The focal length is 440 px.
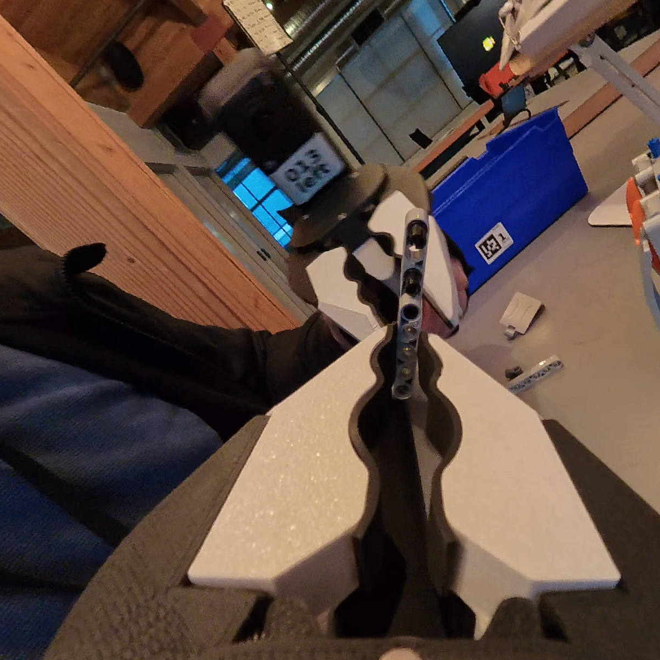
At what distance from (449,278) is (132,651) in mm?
162

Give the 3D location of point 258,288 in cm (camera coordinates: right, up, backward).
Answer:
(-12.6, 7.6, -92.9)

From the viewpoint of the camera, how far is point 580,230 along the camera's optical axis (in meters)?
0.43

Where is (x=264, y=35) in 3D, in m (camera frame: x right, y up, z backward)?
(-0.304, 1.610, -2.728)

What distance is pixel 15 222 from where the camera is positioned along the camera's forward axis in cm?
81.7

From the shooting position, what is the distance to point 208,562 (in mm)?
66

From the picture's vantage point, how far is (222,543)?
0.07m

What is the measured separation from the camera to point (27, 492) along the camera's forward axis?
0.924 ft

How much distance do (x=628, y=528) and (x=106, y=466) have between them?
1.069 feet

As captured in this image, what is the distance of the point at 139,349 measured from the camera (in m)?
0.42

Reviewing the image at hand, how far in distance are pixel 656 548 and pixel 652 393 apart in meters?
0.19

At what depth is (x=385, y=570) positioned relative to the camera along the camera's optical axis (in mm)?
229

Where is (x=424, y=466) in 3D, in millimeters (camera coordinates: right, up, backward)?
(74, -103, -313)

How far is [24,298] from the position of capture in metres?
0.38

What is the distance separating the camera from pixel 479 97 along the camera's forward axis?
13.390 ft

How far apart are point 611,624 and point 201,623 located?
5.4 cm
